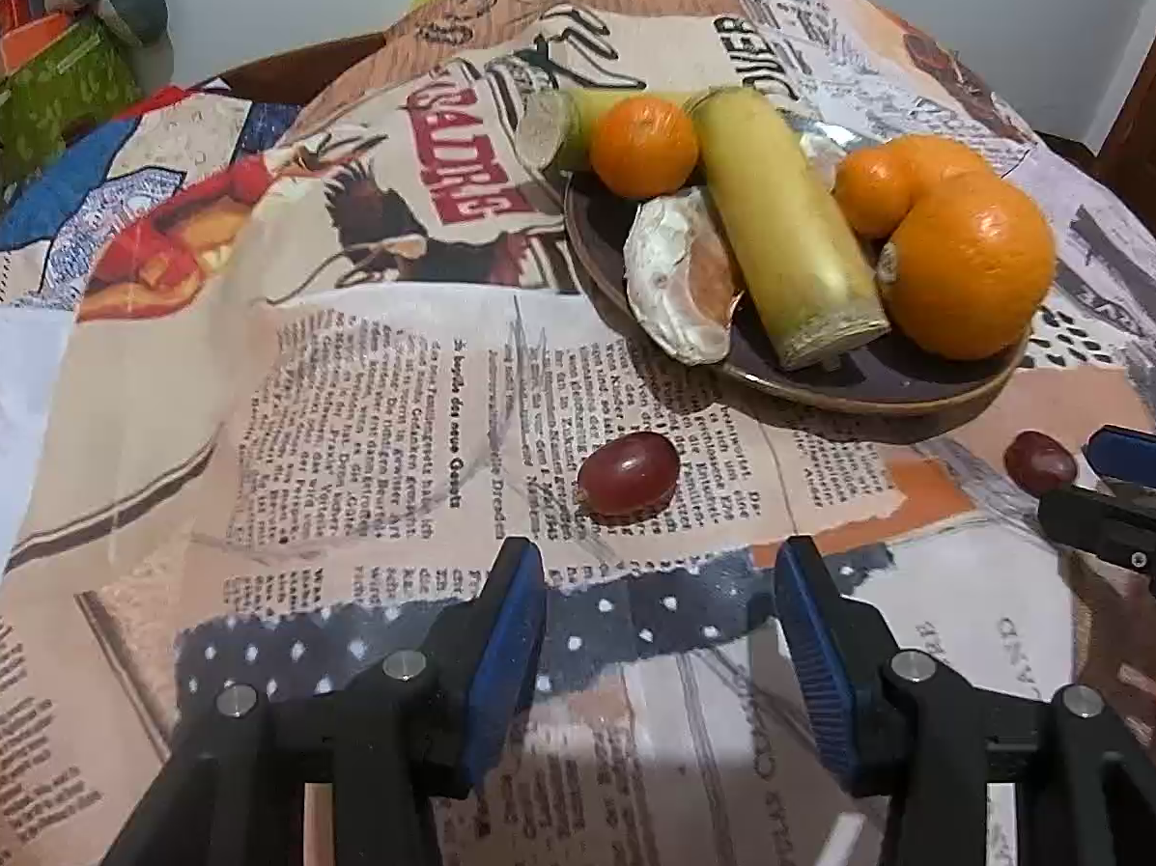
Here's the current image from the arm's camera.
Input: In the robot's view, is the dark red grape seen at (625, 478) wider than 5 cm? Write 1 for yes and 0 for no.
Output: 0
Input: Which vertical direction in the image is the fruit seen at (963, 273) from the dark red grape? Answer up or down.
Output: up
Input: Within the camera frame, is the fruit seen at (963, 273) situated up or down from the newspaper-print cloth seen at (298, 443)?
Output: up
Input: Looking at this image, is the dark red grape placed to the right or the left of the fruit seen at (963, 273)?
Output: left
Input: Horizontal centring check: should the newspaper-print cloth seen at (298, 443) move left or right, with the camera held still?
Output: right
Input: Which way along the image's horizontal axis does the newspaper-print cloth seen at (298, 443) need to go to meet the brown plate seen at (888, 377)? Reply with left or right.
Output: right
